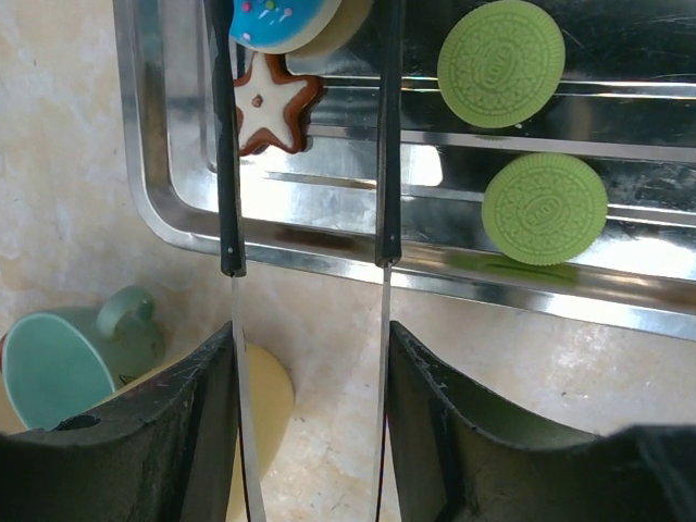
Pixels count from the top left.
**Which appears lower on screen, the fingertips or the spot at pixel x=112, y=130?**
the fingertips

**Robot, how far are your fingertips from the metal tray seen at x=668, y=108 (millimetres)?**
147 mm

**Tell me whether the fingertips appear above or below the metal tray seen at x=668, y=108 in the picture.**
below

